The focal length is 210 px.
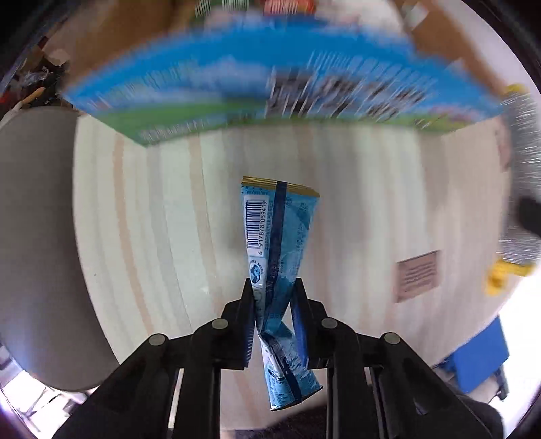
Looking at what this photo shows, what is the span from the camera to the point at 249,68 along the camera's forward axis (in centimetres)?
8.8

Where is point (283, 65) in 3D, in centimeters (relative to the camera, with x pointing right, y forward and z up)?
(0.6, 8.7, 9.0)

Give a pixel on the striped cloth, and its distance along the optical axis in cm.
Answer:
(169, 220), 17.2 cm

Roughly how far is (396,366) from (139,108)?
0.19 m

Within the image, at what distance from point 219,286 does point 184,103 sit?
154 millimetres

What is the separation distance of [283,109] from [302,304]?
0.14 m

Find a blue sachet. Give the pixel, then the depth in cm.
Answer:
(279, 236), 9.5 cm

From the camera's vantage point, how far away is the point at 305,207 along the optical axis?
94 millimetres

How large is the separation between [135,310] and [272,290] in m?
0.18

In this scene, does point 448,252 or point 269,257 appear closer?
point 269,257

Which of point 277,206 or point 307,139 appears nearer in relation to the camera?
point 277,206

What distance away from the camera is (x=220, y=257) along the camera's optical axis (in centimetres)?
17.8

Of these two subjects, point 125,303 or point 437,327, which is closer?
point 125,303

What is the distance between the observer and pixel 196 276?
17.8 cm

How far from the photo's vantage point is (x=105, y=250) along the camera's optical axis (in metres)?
0.17

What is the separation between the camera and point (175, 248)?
0.17 meters

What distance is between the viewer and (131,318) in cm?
17.6

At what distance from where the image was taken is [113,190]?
0.538 ft

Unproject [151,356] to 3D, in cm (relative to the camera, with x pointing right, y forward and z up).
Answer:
(-4.3, 5.4, -4.5)
